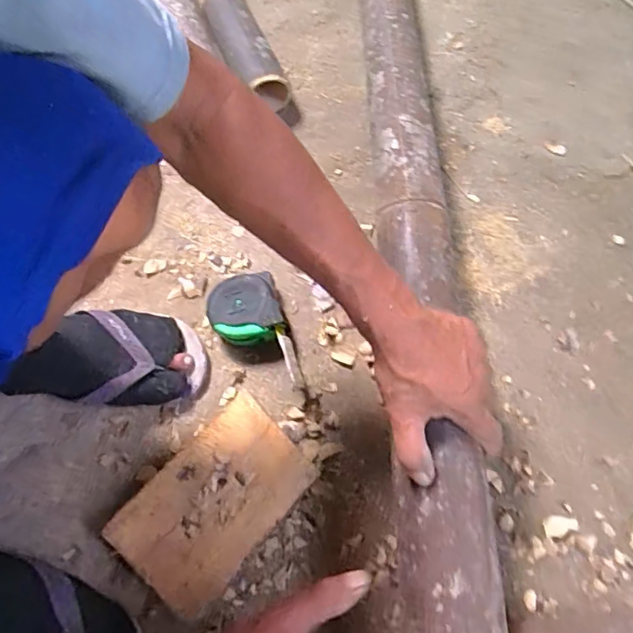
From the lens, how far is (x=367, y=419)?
0.546m

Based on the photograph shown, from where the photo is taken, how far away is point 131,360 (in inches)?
22.06

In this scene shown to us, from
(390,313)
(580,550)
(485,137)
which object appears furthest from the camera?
(485,137)

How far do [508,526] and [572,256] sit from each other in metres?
0.316

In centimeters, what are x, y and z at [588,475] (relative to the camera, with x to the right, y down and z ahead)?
(27.5, 15.7, 50.4)

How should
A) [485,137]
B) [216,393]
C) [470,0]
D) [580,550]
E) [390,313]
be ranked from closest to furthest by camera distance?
[390,313]
[580,550]
[216,393]
[485,137]
[470,0]

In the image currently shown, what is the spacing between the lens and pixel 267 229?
0.388m

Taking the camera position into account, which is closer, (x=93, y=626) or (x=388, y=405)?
(x=388, y=405)

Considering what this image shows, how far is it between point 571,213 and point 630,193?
88 millimetres

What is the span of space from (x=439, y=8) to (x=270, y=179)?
62.6 cm

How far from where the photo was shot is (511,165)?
645mm

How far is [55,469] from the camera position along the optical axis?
1.858ft

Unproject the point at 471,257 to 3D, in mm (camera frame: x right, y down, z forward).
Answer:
(194, -75, 607)

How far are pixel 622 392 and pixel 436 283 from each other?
24.3 centimetres

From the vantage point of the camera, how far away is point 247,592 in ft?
1.663

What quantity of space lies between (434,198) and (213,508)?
368 millimetres

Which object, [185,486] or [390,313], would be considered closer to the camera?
[390,313]

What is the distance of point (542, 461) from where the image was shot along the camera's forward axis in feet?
1.687

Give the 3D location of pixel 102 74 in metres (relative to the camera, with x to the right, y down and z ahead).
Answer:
(-0.110, -0.127, 0.263)

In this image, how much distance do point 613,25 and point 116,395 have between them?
2.866ft

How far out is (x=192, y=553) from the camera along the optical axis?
0.483m

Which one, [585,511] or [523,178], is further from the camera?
[523,178]

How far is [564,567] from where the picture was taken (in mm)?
483
